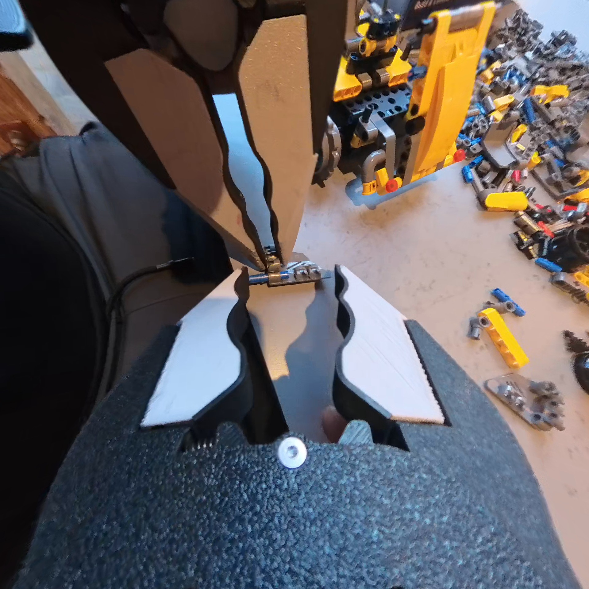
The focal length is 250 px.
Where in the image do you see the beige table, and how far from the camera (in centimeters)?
[414,255], 17.7 centimeters

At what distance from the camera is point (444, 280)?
17.4 cm

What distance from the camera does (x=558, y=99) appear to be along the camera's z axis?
24.7 centimetres

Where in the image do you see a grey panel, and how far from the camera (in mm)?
(525,401), 151 mm

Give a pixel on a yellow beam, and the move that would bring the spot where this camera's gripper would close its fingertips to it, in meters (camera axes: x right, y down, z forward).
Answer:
(502, 341), offset (0.135, 0.044, 0.007)

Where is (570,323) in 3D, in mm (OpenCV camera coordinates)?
(198, 21, 177)

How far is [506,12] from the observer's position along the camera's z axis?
303 mm

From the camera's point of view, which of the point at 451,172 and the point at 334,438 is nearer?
the point at 334,438

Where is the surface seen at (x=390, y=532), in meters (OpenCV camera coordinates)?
(0.016, 0.040, 0.041)

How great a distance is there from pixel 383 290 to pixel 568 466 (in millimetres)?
147

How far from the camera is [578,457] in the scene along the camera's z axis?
0.485 feet

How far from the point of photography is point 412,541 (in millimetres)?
40

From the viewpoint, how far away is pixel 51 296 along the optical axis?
17.5cm

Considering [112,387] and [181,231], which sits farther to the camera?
[181,231]

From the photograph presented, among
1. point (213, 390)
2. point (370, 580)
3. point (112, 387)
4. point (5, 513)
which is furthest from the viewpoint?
point (112, 387)

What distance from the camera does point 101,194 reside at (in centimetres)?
24.9

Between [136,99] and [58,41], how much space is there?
0.067ft

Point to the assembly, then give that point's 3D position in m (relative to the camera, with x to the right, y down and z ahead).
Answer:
(299,274), at (0.003, -0.012, 0.151)

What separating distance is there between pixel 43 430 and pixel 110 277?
12.6 cm

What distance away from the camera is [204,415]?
6.2 centimetres

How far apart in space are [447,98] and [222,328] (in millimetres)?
165
